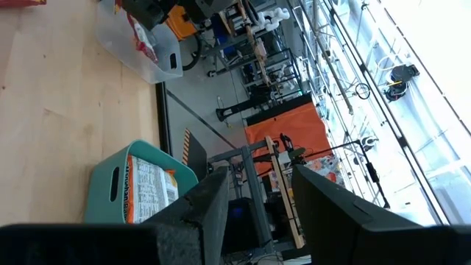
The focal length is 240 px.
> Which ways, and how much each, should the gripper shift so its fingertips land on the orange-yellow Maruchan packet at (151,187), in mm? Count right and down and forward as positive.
-142, +150, +218
